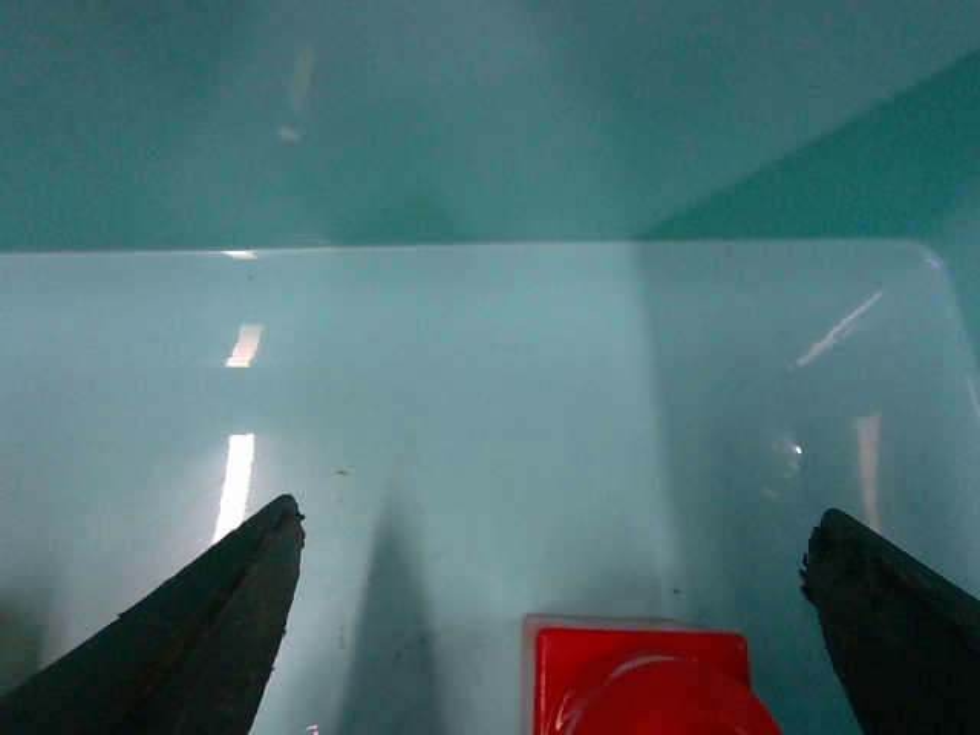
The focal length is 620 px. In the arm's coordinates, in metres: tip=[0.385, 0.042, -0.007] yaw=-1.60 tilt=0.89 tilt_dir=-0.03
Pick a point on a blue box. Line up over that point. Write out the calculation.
Blue box: pixel (461, 385)
Where the gripper would land: (541, 539)
Gap right in the picture ≈ -0.017 m
Gap up in the picture ≈ 0.033 m
Picture right, in the arm's axes = (cos(yaw), sin(yaw)) = (cos(-1.60), sin(-1.60)) = (-0.029, -1.000)
Picture up, in the arm's axes = (-sin(yaw), cos(yaw)) = (1.000, -0.029)
Move = gap right × picture right + gap up × picture up = -0.017 × (-0.029, -1.000) + 0.033 × (1.000, -0.029) = (0.033, 0.016) m
Goal = tip + move = (0.385, 0.042) + (0.033, 0.016) = (0.418, 0.058) m
Distance to move = √(0.033² + 0.016²) = 0.037 m
Lined up before the move (within 0.02 m)? 0.037 ≥ 0.02, so no
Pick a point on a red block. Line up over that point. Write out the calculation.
Red block: pixel (643, 683)
Where the gripper would land: (541, 539)
Gap right in the picture ≈ 0.009 m
Gap up in the picture ≈ -0.023 m
Picture right, in the arm's axes = (cos(yaw), sin(yaw)) = (cos(-1.60), sin(-1.60)) = (-0.029, -1.000)
Picture up, in the arm's axes = (-sin(yaw), cos(yaw)) = (1.000, -0.029)
Move = gap right × picture right + gap up × picture up = 0.009 × (-0.029, -1.000) + (-0.023) × (1.000, -0.029) = (-0.023, -0.008) m
Goal = tip + move = (0.385, 0.042) + (-0.023, -0.008) = (0.362, 0.034) m
Distance to move = √((-0.023)² + (-0.008)²) = 0.024 m
Lined up before the move (within 0.02 m)? 0.024 ≥ 0.02, so no
